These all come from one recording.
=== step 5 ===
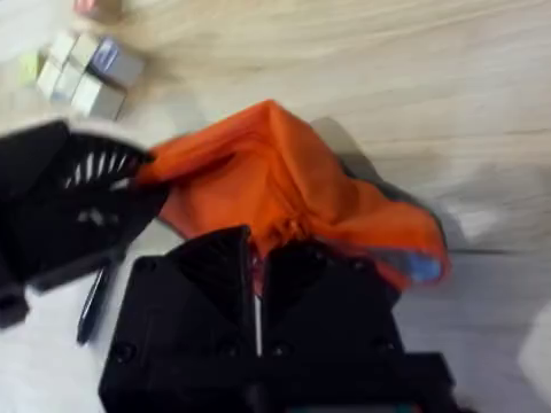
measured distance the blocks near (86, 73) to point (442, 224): 31.7 cm
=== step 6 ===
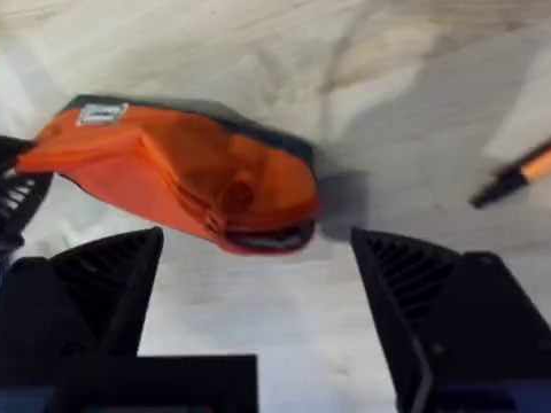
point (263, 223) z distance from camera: 24.0 cm
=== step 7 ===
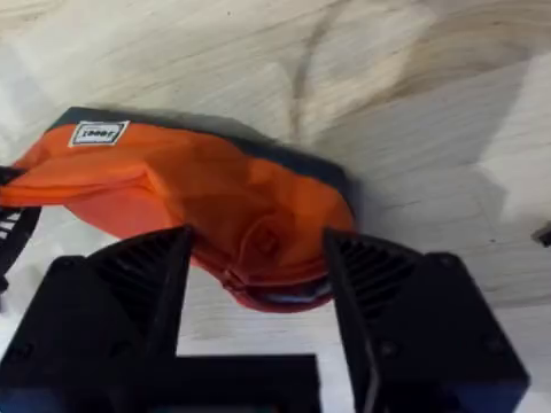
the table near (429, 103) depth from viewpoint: 23.9 cm
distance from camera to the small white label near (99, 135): 24.8 cm
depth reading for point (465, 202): 24.8 cm
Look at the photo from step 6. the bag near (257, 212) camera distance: 24.1 cm
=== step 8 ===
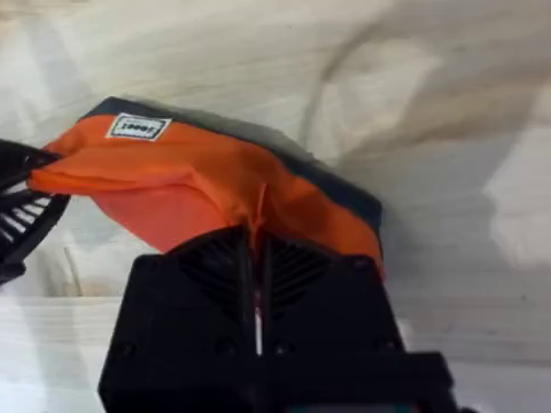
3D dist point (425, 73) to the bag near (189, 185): 14.4 cm
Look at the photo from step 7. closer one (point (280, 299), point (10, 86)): Point (280, 299)
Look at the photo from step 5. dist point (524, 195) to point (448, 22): 11.2 cm
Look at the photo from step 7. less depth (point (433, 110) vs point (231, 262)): Point (231, 262)
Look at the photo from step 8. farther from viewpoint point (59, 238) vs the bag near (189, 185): Point (59, 238)
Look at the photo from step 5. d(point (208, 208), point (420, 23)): 17.4 cm
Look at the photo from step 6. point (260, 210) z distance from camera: 24.2 cm
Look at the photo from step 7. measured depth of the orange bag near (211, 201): 21.6 cm
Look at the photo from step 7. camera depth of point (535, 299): 25.1 cm
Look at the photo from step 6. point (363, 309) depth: 32.6 cm
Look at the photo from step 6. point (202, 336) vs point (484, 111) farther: Point (202, 336)
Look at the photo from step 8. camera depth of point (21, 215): 22.2 cm
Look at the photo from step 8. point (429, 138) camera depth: 24.5 cm
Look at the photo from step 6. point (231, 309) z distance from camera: 36.3 cm
